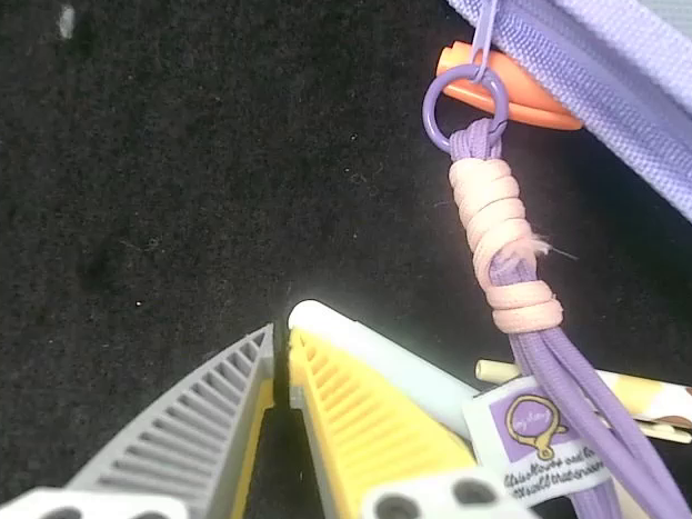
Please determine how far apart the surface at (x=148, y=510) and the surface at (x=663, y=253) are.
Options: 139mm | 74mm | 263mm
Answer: 139mm
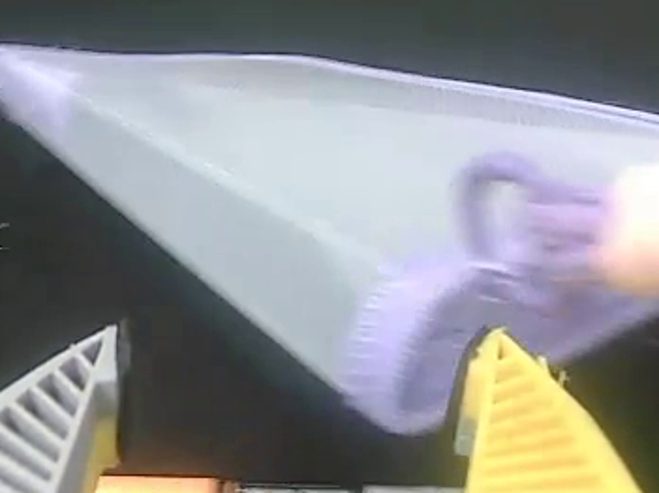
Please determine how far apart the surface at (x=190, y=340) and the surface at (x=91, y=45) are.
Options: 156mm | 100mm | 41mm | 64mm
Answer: 156mm
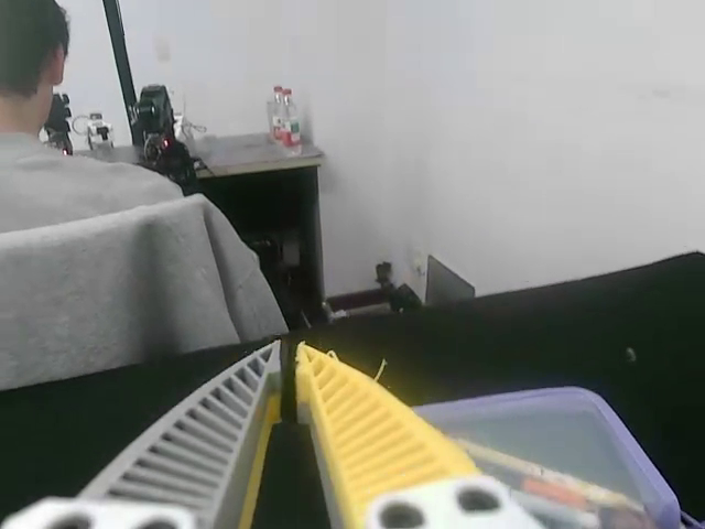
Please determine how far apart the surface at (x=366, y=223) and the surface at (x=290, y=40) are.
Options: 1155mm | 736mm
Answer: 736mm
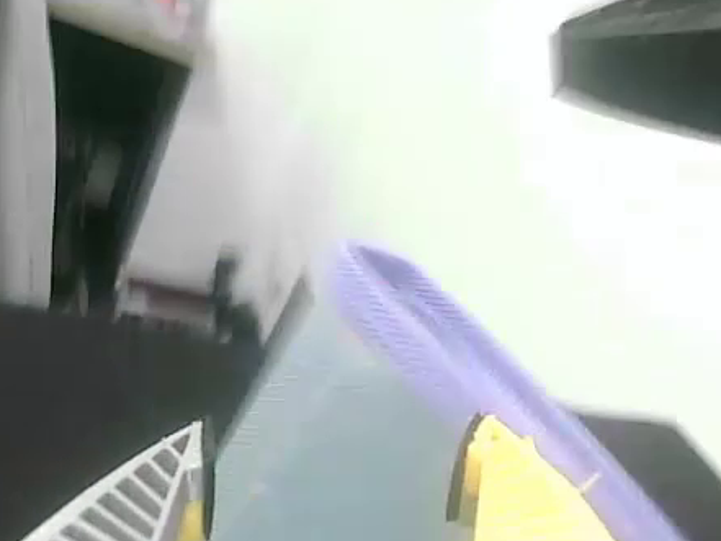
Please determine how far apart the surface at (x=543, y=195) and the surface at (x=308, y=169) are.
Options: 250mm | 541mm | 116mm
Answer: 541mm
